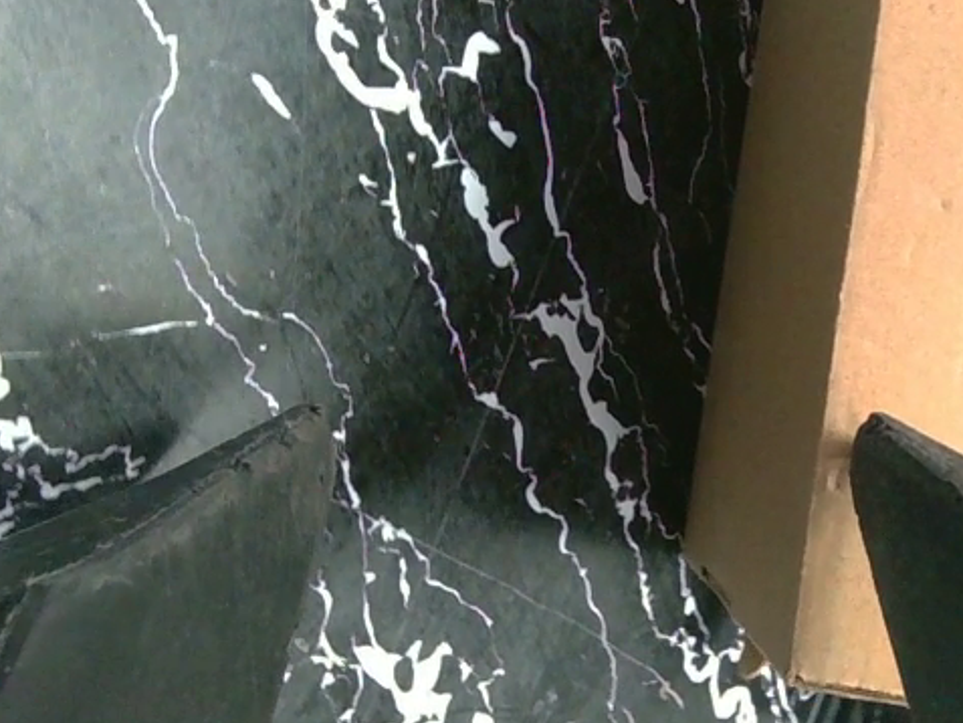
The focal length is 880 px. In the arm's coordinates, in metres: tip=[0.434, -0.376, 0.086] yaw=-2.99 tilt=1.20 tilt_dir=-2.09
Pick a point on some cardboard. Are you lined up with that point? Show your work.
Cardboard: pixel (951, 275)
Spot straight below the gripper: (334, 397)
Error right in the picture ≈ 0.062 m
Error up in the picture ≈ 0.026 m
Picture right, in the arm's axes = (cos(yaw), sin(yaw)) = (cos(-2.99), sin(-2.99)) = (-0.989, -0.151)
Picture up, in the arm's axes = (-sin(yaw), cos(yaw)) = (0.151, -0.989)
Move = error right × picture right + error up × picture up = 0.062 × (-0.989, -0.151) + 0.026 × (0.151, -0.989) = (-0.057, -0.035) m
New position = tip + move = (0.434, -0.376) + (-0.057, -0.035) = (0.377, -0.411) m
Length of the move = √((-0.057)² + (-0.035)²) = 0.067 m
Lined up (within 0.02 m)? 0.067 ≥ 0.02, so no
